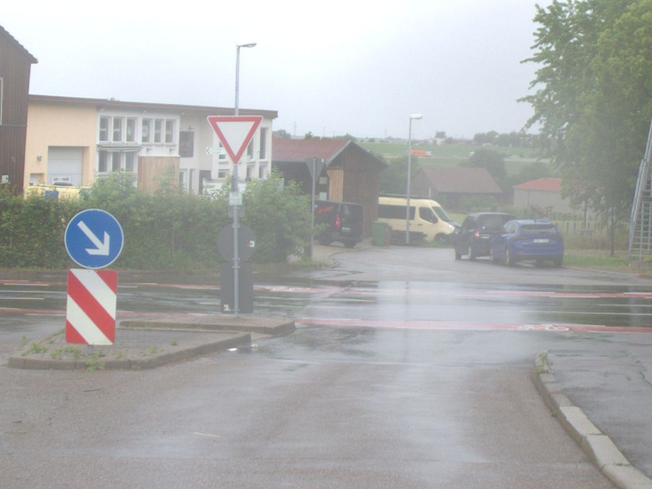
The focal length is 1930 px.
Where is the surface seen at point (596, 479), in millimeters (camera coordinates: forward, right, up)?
(11592, 1619, -1394)

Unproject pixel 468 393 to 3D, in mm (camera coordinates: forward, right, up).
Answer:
(16918, 1251, -1295)

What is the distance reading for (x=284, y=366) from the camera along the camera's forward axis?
1933 centimetres

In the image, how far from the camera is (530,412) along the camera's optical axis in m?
15.1

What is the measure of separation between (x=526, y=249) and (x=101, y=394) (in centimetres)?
4653

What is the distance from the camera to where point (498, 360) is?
21.4 meters

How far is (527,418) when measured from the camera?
14744 millimetres

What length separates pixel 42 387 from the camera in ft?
54.0

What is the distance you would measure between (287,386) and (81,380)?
71.7 inches

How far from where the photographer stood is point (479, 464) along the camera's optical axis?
11.9 metres

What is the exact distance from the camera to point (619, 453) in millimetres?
12226

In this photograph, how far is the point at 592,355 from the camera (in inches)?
771

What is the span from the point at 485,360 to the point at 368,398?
5.58 meters

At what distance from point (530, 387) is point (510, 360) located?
3620 millimetres

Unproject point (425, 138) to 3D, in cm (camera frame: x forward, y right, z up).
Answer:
(2876, 149, 157)

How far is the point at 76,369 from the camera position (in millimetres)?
19090
